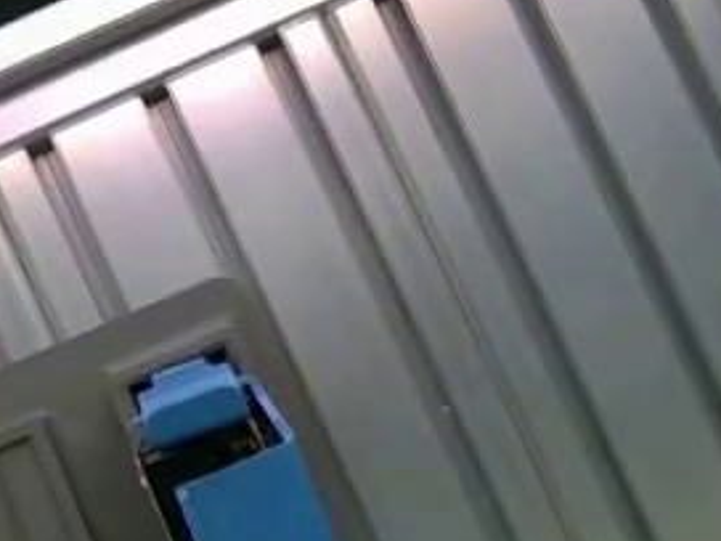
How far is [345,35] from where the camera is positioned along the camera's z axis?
1.102ft

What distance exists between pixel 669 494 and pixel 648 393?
3.2 cm

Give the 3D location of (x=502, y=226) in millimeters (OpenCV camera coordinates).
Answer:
(44, -14, 342)

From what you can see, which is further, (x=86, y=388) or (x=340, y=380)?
(x=340, y=380)

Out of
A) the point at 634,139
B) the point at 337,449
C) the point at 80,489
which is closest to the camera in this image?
the point at 80,489

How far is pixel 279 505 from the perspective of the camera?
6.55 inches

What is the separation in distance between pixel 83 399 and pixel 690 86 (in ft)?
0.71

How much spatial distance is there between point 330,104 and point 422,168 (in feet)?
0.12

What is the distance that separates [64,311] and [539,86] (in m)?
0.17

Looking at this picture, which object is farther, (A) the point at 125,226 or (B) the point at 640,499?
(B) the point at 640,499

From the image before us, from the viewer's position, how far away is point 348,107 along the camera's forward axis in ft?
1.10

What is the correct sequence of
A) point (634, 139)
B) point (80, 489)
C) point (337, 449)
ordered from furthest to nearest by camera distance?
point (634, 139) > point (337, 449) > point (80, 489)

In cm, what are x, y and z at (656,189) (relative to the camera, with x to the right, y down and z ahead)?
(9.2, -2.6, 35.0)

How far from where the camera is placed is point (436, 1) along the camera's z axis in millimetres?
341

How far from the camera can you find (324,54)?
1.096ft

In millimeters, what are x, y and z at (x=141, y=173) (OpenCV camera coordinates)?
(-68, -30, 322)

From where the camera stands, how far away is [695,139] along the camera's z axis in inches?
13.88

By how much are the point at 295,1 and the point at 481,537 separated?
177mm

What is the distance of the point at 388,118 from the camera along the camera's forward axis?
1.104 feet

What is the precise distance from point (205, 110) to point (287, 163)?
0.03m

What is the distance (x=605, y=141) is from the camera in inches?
13.66

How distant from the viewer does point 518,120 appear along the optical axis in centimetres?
34.3

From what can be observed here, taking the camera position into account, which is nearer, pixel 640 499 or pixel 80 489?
pixel 80 489
